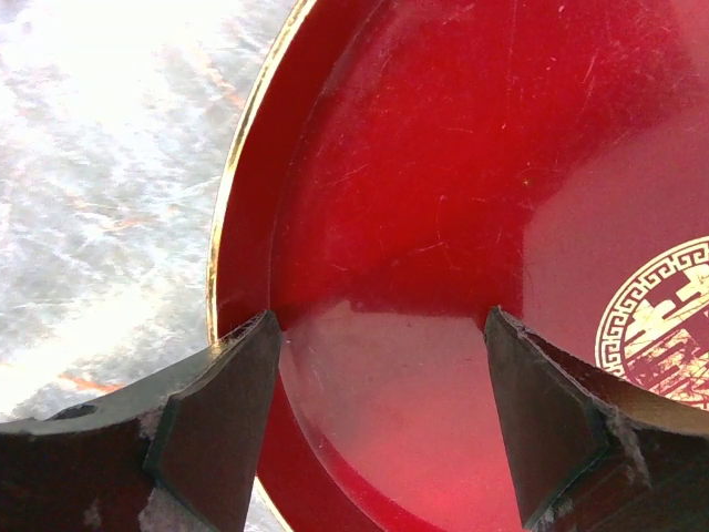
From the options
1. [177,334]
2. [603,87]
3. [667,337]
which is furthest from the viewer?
[177,334]

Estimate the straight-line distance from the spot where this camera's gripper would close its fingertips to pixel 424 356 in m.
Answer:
0.019

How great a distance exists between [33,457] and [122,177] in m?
0.115

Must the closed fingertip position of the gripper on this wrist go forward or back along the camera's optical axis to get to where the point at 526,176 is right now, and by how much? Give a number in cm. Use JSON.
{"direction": "back", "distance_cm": 1.9}

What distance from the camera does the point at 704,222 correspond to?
0.131 meters

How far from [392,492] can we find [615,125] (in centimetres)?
14.4

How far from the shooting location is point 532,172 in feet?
0.425

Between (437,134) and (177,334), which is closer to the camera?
(437,134)

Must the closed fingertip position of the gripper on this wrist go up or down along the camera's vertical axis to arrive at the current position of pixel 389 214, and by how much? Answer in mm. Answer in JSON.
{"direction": "up", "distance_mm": 32}

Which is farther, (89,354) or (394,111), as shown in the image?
(89,354)

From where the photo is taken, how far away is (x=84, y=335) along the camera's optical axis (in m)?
0.173

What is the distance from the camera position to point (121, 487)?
0.063 metres

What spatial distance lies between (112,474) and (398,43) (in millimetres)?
108

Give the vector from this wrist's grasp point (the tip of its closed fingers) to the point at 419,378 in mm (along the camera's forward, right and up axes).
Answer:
(8, 13, -20)

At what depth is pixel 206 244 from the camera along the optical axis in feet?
0.504

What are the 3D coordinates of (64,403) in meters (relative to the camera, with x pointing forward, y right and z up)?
(0.187, -0.109, -0.052)

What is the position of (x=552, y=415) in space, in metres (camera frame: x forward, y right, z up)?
(0.088, 0.037, -0.028)

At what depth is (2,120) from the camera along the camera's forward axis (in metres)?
0.144

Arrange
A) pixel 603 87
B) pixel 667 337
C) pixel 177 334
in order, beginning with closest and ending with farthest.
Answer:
pixel 603 87
pixel 667 337
pixel 177 334

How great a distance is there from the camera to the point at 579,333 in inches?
5.79

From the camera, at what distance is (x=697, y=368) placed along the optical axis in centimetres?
14.9

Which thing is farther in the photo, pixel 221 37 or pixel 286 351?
pixel 286 351

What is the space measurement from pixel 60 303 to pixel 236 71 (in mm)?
101

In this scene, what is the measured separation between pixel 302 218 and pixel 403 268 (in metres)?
0.033

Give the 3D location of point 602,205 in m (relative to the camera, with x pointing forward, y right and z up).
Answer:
(0.132, 0.071, 0.017)

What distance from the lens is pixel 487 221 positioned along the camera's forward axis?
0.136 m

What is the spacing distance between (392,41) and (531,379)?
87 mm
